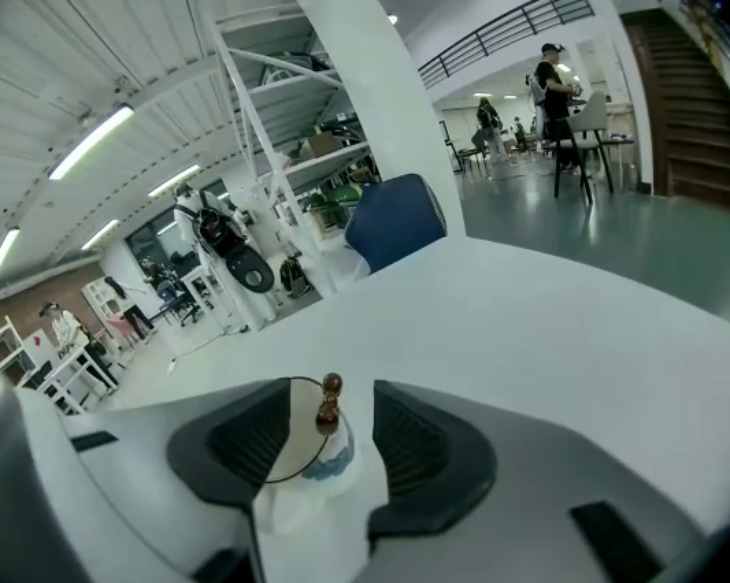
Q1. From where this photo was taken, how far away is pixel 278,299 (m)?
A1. 2.25

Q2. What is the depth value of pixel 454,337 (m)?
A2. 0.26

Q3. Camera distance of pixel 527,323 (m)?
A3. 0.23

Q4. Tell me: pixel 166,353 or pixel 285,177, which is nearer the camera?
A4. pixel 285,177

